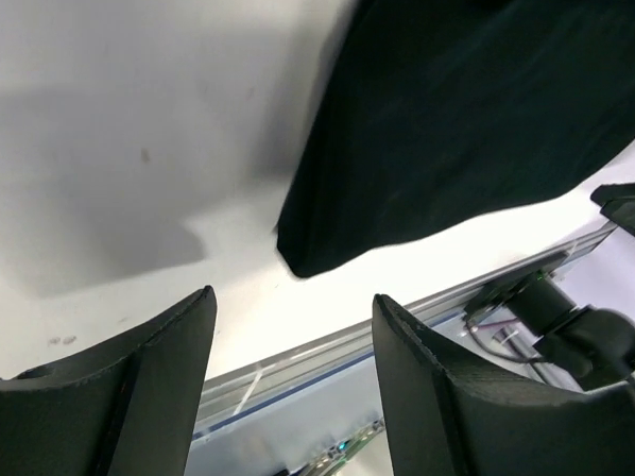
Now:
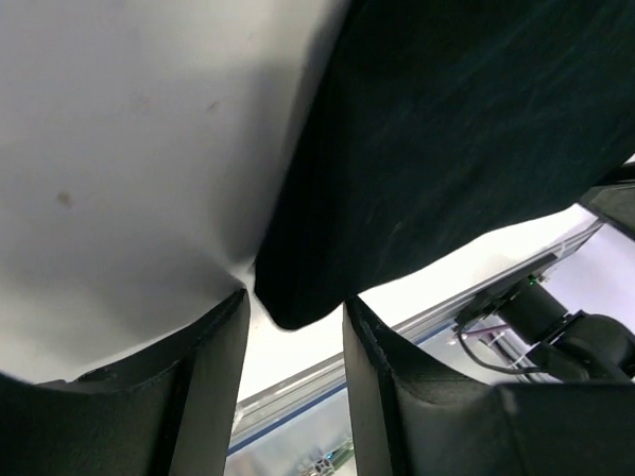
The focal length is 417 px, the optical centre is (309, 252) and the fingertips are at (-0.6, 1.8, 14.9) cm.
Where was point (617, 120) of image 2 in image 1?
[602, 113]
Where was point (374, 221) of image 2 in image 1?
[374, 189]
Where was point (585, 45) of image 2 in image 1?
[555, 47]
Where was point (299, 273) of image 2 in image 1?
[312, 230]
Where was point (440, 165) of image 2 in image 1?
[431, 144]
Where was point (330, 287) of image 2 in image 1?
[337, 244]
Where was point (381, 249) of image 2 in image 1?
[381, 216]
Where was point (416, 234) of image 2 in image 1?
[413, 204]
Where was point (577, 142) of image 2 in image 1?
[563, 132]
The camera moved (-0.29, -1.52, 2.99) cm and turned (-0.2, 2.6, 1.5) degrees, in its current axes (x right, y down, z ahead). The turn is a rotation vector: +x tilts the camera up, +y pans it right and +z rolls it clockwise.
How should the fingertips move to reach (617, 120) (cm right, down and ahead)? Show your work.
In image 1: (602, 113)
Lens distortion: small
Without the rotation = (602, 113) rotated by (0.2, -2.6, -1.5) degrees = (571, 108)
Parallax in x = 571 - 617 = -46 px
Pixels from centre = 571 - 309 = 262 px
Depth = (focal length * move right - pixels from centre * move ahead) / parallax = (417 * (-0.29) - 262 * 2.99) / (-46) = (-120.93 - 783.38) / (-46) = -904.31 / (-46) = 19.7 cm
Right of the camera ~ 14.8 cm
Down from the camera ~ -6.3 cm
Offset = (right, down, depth) - fingertips = (14.8, -6.3, 19.7) - (-0.6, 1.8, 14.9) = (15.4, -8.1, 4.8) cm
Would closing now pinch that exact spot? no
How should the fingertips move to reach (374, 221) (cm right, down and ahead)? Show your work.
In image 1: (374, 189)
Lens distortion: small
Without the rotation = (374, 189) rotated by (0.2, -2.6, -1.5) degrees = (353, 186)
Parallax in y = 186 - 221 = -35 px
Pixels from centre = 186 - 252 = -66 px
Depth = (focal length * move down - pixels from centre * move ahead) / parallax = (417 * (-1.52) - (-66) * 2.99) / (-35) = (-633.84 - (-197.34)) / (-35) = -436.5 / (-35) = 12.5 cm
Right of the camera = (x - centre x) * depth / focal length = (374 - 309) * 12.5 / 417 = 1.9 cm
Down from the camera = (y - centre y) * depth / focal length = (221 - 252) * 12.5 / 417 = -0.9 cm
Offset = (right, down, depth) - fingertips = (1.9, -0.9, 12.5) - (-0.6, 1.8, 14.9) = (2.5, -2.7, -2.4) cm
Would closing now pinch that exact spot? no
